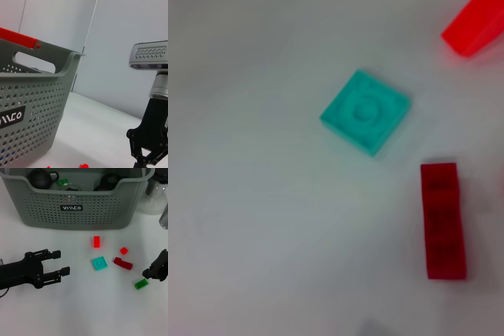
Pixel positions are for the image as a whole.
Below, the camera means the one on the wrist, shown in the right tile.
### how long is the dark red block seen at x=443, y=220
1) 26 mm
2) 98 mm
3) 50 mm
3)

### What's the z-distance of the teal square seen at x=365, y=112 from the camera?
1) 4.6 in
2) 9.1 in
2)

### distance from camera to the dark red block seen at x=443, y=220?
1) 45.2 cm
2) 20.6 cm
2)

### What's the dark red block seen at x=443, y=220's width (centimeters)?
1.6 cm

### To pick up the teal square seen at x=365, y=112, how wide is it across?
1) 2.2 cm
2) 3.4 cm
2)

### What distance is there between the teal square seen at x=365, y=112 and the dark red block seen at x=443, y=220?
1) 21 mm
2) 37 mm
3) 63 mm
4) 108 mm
3)

